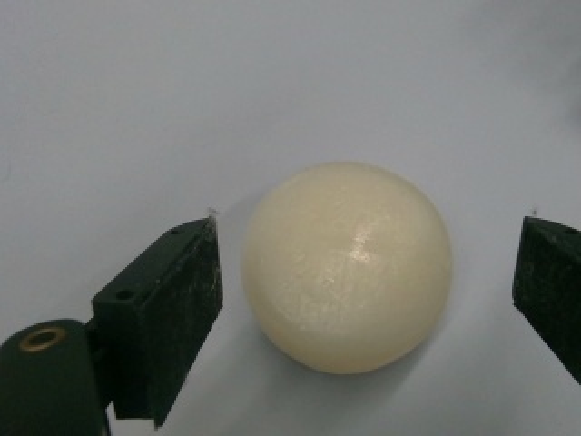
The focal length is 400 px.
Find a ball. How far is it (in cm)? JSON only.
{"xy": [347, 267], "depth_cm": 11.2}
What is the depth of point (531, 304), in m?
0.091
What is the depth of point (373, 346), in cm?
10.9
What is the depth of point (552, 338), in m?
0.084
